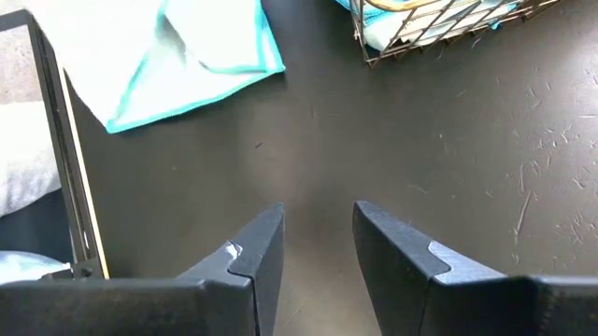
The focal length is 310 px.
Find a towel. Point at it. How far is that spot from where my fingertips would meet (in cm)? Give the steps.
Where the fingertips would meet: pixel (327, 220), depth ≈ 10.9 cm
Towel: pixel (156, 56), depth ≈ 27.9 cm
Forward = object depth - fingertip depth = 27.9 - 10.9 = 17.0 cm
Right of the fingertips ≈ -14.2 cm
Down from the fingertips ≈ -12.2 cm
Total distance = √(forward² + right² + down²) = √(17.0² + (-14.2)² + (-12.2)²) = 25.3 cm
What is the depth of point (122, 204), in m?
0.283
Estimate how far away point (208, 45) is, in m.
0.278
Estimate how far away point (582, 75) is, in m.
0.270
